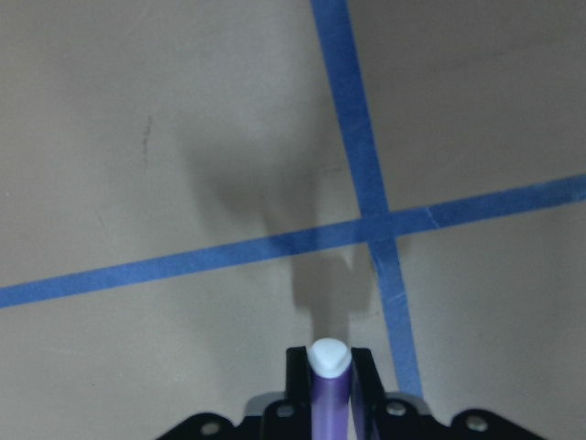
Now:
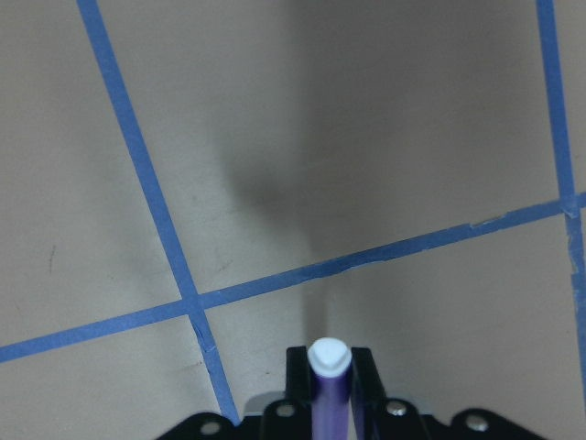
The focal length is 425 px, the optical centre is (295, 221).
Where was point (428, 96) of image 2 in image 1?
out of view
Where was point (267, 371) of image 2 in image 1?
[480, 335]
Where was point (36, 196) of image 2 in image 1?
[114, 21]
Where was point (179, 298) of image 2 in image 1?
[359, 216]
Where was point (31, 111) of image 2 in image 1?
out of view
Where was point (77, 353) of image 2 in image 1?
[191, 287]
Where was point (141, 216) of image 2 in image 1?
[304, 65]
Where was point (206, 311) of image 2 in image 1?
[398, 238]
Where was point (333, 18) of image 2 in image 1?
out of view
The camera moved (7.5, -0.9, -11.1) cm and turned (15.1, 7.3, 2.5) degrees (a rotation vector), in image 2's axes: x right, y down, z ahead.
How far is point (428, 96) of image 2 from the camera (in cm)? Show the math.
In image 1: out of view, so can't triangulate
Estimated depth ≈ 24.4 cm
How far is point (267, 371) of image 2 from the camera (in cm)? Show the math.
In image 1: (480, 335)
Lens distortion: small
With the camera's turn undone = (480, 335) rotated by (-15.1, -7.3, -2.5) degrees = (442, 450)
Parallax in x = 442 - 267 = 175 px
Pixels from centre = 442 - 295 = 147 px
Depth = (focal length * move right - pixels from centre * move ahead) / parallax = (425 * 7.5 - 147 * (-11.1)) / 175 = (3187.5 - (-1631.7)) / 175 = 4819.2 / 175 = 27.5 cm
